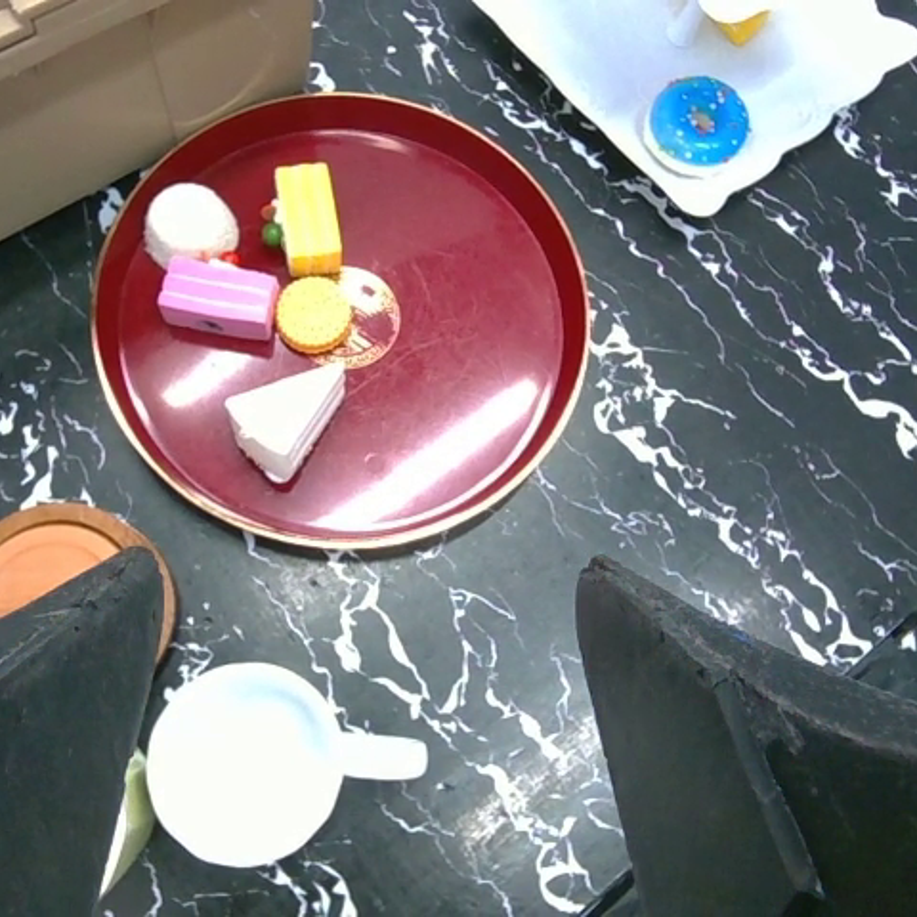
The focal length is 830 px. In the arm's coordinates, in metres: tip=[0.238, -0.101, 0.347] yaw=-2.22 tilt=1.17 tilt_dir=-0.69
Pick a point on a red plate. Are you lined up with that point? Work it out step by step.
Red plate: pixel (463, 352)
Where the gripper would land if lowered straight down: (324, 664)
Error right in the image ≈ 0.083 m
Error up in the image ≈ 0.191 m
Image right, in the arm's axes = (cos(yaw), sin(yaw)) = (cos(-2.22), sin(-2.22)) = (-0.605, -0.797)
Image up, in the arm's axes = (-sin(yaw), cos(yaw)) = (0.797, -0.605)
Move = error right * image right + error up * image up = 0.083 * (-0.605, -0.797) + 0.191 * (0.797, -0.605) = (0.102, -0.182) m
Target = tip + move = (0.238, -0.101) + (0.102, -0.182) = (0.340, -0.283) m
Distance to move = sqrt(0.102^2 + (-0.182)^2) = 0.209 m
Lined up (within 0.02 m)? 0.209 >= 0.02, so no
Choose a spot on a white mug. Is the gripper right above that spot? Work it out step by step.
White mug: pixel (255, 755)
Where the gripper would land if lowered straight down: (324, 664)
Error right in the image ≈ -0.033 m
Error up in the image ≈ -0.045 m
Image right, in the arm's axes = (cos(yaw), sin(yaw)) = (cos(-2.22), sin(-2.22)) = (-0.605, -0.797)
Image up, in the arm's axes = (-sin(yaw), cos(yaw)) = (0.797, -0.605)
Move = error right * image right + error up * image up = -0.033 * (-0.605, -0.797) + (-0.045) * (0.797, -0.605) = (-0.016, 0.054) m
Target = tip + move = (0.238, -0.101) + (-0.016, 0.054) = (0.222, -0.047) m
Distance to move = sqrt((-0.016)^2 + 0.054^2) = 0.056 m
Lined up (within 0.02 m)? 0.056 >= 0.02, so no
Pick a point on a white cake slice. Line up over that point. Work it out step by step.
White cake slice: pixel (283, 411)
Where the gripper would land if lowered straight down: (324, 664)
Error right in the image ≈ -0.026 m
Error up in the image ≈ 0.133 m
Image right, in the arm's axes = (cos(yaw), sin(yaw)) = (cos(-2.22), sin(-2.22)) = (-0.605, -0.797)
Image up, in the arm's axes = (-sin(yaw), cos(yaw)) = (0.797, -0.605)
Move = error right * image right + error up * image up = -0.026 * (-0.605, -0.797) + 0.133 * (0.797, -0.605) = (0.122, -0.060) m
Target = tip + move = (0.238, -0.101) + (0.122, -0.060) = (0.360, -0.161) m
Distance to move = sqrt(0.122^2 + (-0.060)^2) = 0.136 m
Already lined up (within 0.02 m)? 0.136 >= 0.02, so no
